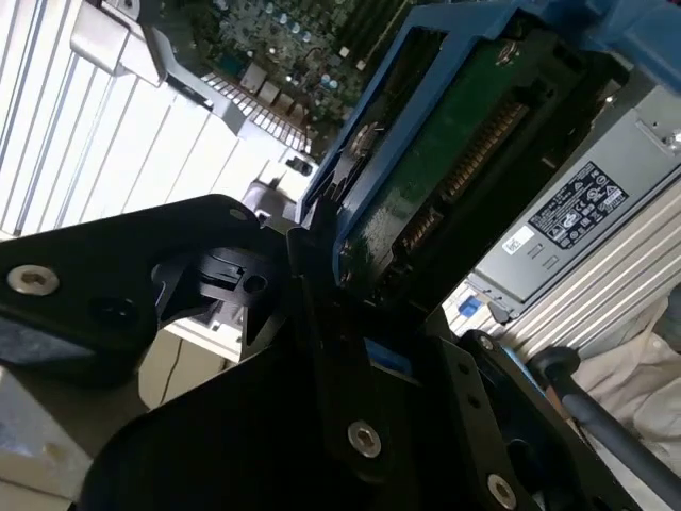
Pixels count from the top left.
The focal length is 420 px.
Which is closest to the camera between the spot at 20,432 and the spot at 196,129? The spot at 20,432
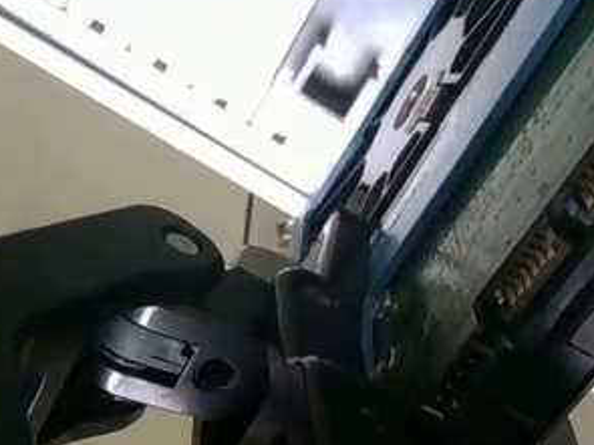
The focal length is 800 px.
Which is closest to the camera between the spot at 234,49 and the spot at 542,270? The spot at 542,270
